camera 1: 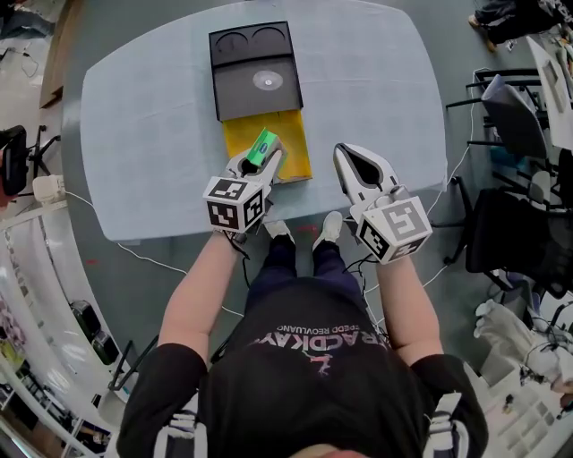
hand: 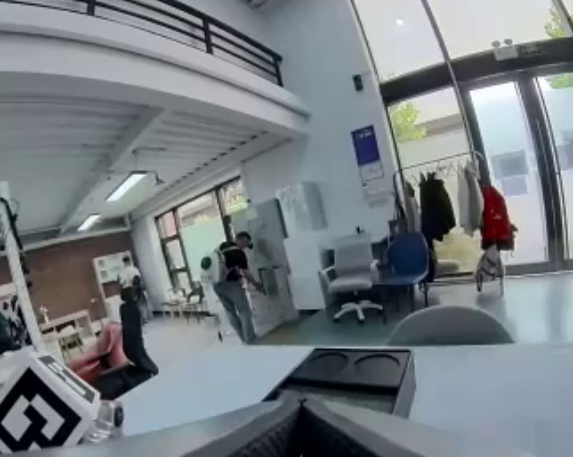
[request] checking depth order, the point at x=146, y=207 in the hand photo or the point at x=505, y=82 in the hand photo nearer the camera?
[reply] The point at x=505, y=82 in the hand photo
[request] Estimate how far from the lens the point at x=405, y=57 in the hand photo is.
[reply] 3.07 metres
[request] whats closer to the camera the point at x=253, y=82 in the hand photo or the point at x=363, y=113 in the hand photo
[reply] The point at x=253, y=82 in the hand photo
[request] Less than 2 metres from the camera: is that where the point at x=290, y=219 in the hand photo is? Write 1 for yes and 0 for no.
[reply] 0
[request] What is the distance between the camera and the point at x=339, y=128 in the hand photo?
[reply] 3.43 metres
